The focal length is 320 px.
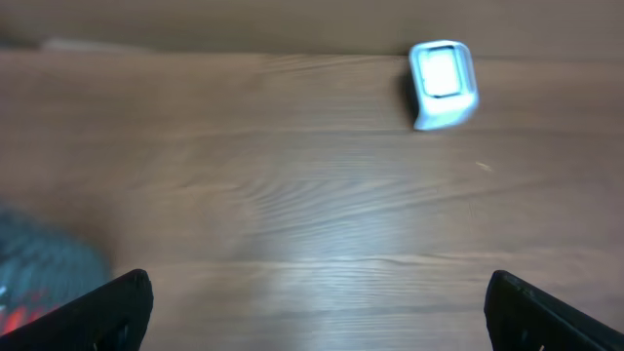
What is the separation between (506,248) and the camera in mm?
496

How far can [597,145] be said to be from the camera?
0.575m

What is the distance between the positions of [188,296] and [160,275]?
0.168 ft

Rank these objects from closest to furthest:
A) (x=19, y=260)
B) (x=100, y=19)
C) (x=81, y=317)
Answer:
(x=81, y=317) → (x=19, y=260) → (x=100, y=19)

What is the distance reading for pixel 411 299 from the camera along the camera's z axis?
45.9 centimetres

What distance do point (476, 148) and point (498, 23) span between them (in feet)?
0.740

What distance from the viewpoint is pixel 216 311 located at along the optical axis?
0.434 meters

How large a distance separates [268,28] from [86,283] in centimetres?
48.4

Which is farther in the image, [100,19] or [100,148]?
[100,19]

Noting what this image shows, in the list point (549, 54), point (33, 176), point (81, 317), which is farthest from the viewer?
point (549, 54)

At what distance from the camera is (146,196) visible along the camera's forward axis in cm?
48.2

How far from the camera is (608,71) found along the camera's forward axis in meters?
0.639

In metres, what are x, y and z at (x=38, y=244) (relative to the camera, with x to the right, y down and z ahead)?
(-0.360, 0.089, 0.410)

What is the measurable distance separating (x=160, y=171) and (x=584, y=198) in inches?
27.87

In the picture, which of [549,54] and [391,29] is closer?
[391,29]

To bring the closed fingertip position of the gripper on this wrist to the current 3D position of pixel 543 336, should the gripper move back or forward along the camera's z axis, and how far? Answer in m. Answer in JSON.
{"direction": "back", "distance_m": 0.028}

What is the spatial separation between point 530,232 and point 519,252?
0.041m

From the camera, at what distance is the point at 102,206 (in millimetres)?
472

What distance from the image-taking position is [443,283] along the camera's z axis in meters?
0.470

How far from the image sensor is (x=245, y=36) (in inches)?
23.03

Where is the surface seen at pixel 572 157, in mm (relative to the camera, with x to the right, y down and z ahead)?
(467, -34, 563)

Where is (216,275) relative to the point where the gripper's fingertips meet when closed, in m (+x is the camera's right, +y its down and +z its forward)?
(-0.136, 0.107, 0.355)

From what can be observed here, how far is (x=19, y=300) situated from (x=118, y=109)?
0.995 ft

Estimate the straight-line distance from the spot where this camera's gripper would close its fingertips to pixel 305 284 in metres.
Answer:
0.380

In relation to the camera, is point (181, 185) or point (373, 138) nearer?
point (181, 185)

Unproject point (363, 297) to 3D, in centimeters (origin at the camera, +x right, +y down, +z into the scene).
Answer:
(7.2, 17.5, 45.5)

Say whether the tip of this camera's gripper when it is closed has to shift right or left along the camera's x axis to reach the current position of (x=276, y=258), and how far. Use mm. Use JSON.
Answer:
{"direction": "left", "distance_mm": 53}
